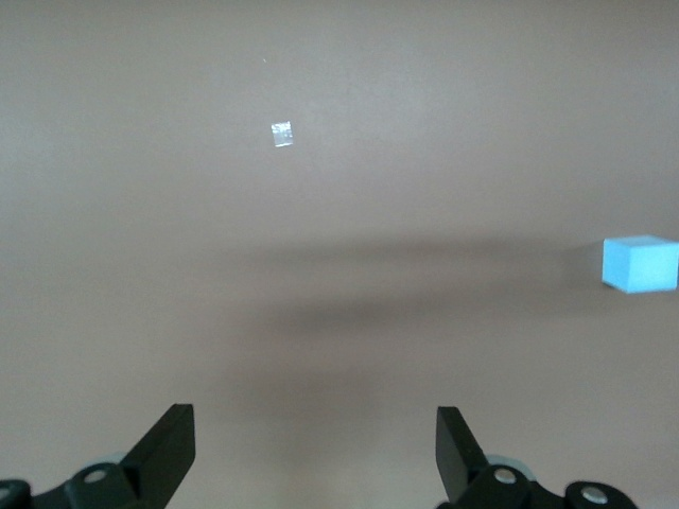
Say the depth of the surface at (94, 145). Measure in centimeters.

The camera is 54.1 centimeters from the surface at (94, 145).

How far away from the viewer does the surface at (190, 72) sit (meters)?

Somewhere near 0.514 meters.

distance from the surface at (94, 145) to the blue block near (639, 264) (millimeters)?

Looks like 728 millimeters.

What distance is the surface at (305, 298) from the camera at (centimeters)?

That's 58.9 centimeters.

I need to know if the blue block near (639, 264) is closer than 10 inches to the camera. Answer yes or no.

No.

